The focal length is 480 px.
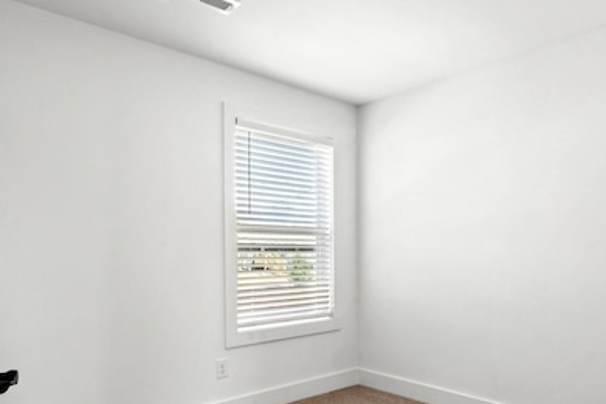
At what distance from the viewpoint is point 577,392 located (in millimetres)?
2687

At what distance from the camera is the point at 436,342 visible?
3.54 m

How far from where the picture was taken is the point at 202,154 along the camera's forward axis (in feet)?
11.1

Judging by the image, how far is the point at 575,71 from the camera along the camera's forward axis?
2857mm

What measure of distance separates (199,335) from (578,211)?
2.55 meters

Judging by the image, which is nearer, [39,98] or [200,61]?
[39,98]

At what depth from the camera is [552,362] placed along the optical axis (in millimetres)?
2825

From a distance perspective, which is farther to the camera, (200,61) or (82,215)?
(200,61)

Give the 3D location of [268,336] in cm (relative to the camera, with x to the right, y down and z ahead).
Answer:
(-24, 100, 359)

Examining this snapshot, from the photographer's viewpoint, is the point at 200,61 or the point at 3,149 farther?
the point at 200,61

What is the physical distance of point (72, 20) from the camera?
296 cm

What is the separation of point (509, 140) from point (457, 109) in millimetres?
496

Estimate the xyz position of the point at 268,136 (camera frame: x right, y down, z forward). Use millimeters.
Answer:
(-241, -489, 3783)

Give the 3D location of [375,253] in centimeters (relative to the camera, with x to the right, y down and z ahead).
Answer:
(64, 44, 411)

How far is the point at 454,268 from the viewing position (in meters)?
3.46

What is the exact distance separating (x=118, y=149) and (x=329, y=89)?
1.68 meters

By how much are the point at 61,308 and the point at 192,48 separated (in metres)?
1.76

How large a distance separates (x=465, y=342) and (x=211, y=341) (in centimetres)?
179

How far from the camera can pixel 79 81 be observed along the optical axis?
2975mm

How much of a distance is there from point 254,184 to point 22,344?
1.72 m

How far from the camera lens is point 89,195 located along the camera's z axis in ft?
9.68
